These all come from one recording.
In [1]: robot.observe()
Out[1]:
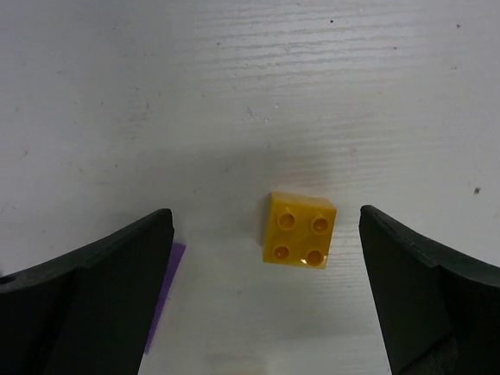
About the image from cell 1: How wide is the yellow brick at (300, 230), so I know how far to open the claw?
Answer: I'd estimate 1.3 inches.
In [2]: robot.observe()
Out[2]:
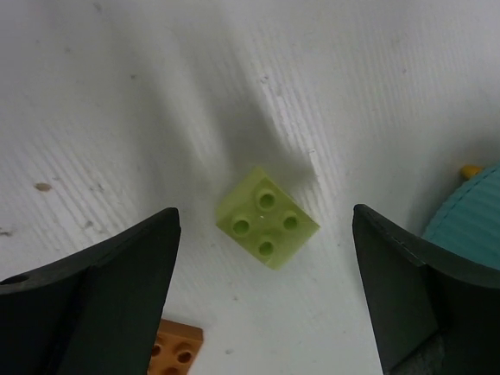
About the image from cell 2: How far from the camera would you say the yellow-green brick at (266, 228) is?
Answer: The depth is 6.1 inches.
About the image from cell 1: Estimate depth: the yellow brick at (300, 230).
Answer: 6.4 inches.
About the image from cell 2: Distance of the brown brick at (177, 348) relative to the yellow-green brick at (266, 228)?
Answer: About 3.2 inches, straight-line.
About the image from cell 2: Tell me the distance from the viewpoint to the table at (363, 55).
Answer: 6.5 inches or so.
